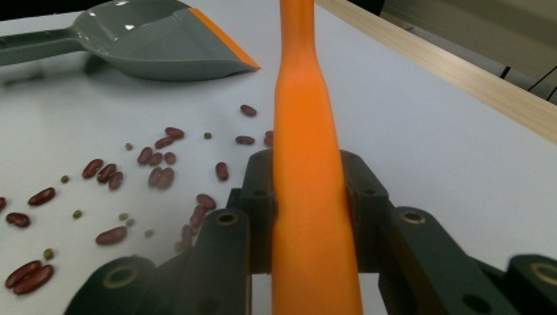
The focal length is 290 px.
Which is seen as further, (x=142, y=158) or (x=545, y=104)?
(x=545, y=104)

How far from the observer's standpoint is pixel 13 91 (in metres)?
0.260

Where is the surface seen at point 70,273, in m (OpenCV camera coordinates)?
(-0.111, 0.062, 0.151)

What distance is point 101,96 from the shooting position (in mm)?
258

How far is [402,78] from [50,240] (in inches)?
12.38

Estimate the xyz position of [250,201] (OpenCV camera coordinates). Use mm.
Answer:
(-7, 12, 76)

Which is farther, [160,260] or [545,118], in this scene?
[545,118]

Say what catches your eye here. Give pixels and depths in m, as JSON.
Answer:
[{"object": "dustpan", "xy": [151, 45], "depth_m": 0.319}, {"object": "handle", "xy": [305, 163], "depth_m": 0.081}]

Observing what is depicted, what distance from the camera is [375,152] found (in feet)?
0.713

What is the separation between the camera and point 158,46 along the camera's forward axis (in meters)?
0.317

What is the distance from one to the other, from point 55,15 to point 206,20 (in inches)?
8.09

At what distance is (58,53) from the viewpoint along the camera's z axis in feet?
0.847

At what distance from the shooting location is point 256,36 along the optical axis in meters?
0.347

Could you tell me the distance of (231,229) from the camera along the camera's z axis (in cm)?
6.7

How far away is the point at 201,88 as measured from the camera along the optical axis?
270 mm

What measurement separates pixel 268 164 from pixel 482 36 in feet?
4.629

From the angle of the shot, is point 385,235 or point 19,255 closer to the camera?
point 385,235

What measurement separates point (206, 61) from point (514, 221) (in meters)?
0.260
